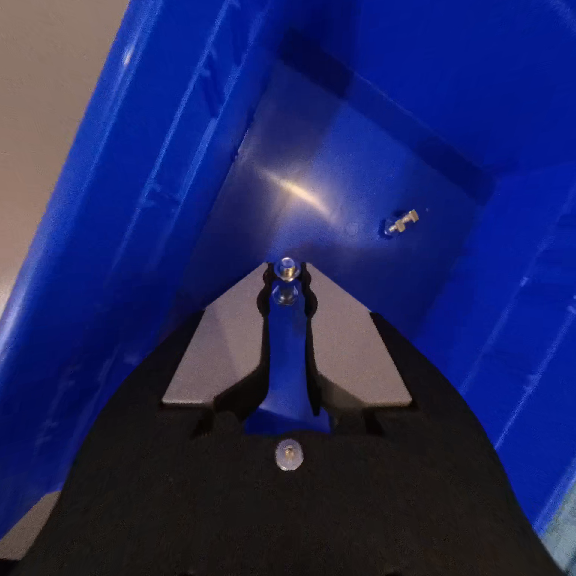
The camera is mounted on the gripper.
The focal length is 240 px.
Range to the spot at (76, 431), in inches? 4.4
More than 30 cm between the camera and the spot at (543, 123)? Nope
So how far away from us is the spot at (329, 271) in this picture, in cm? 17.7
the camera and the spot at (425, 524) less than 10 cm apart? Yep
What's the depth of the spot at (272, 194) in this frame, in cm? 16.1
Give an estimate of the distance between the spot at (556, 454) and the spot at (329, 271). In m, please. 0.146
